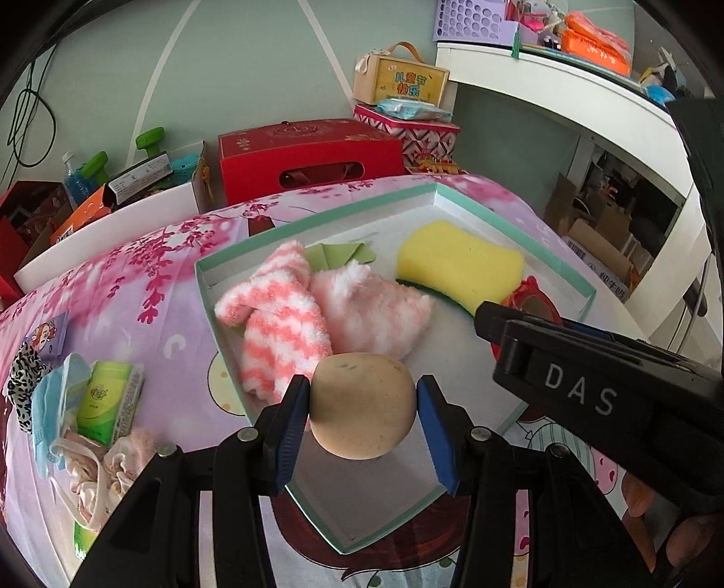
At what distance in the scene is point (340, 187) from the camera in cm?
35.7

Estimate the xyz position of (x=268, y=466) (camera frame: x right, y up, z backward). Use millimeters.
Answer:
(-26, -43, -66)

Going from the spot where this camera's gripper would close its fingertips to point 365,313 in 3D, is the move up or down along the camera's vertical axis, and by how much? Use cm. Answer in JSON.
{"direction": "up", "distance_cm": 3.3}

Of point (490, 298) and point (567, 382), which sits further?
point (490, 298)

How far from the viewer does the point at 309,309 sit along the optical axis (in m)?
0.15

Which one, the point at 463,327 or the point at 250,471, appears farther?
the point at 463,327

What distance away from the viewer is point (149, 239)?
0.27 meters

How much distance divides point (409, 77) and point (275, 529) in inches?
30.48

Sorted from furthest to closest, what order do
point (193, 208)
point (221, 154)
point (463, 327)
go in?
point (221, 154) → point (193, 208) → point (463, 327)

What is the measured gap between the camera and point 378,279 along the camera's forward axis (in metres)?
0.17

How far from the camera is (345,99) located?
559 mm

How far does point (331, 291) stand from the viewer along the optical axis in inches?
6.20

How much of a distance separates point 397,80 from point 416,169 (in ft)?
0.77

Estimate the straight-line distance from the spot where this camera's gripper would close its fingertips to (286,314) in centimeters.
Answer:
6.2

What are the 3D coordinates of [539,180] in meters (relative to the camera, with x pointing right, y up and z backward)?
(0.930, 0.683, -1.111)

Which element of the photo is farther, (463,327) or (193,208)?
(193,208)

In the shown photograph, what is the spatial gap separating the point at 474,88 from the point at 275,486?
106.1cm

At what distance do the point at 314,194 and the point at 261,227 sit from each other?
0.09 m

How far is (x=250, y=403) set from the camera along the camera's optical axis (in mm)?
141

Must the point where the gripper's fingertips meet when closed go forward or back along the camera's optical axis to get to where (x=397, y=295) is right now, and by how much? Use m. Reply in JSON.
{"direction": "forward", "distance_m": 0.057}

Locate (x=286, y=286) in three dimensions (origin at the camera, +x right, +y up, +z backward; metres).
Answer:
(-0.041, 0.014, -0.150)

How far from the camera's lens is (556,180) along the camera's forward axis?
1.17 m

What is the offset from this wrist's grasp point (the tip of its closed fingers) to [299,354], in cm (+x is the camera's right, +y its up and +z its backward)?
(-3.1, 1.3, -0.7)

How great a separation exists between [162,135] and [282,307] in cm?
57.9

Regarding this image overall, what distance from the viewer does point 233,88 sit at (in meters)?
0.42

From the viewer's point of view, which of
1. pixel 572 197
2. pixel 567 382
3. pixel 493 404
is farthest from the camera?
pixel 572 197

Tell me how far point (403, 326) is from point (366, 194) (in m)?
0.24
